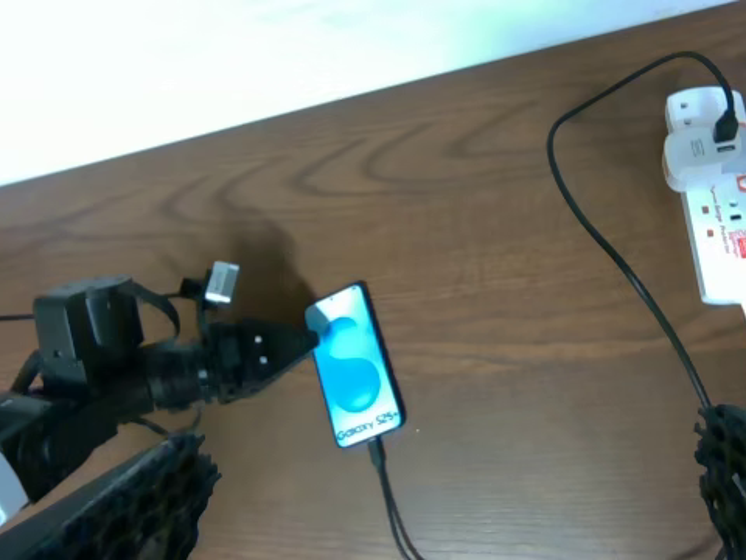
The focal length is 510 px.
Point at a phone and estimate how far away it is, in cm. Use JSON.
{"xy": [364, 403], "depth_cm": 50.7}
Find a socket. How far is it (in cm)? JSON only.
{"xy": [726, 203], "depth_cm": 44.1}
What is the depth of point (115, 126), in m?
0.66
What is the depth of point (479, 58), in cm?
58.0
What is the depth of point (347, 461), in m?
0.50
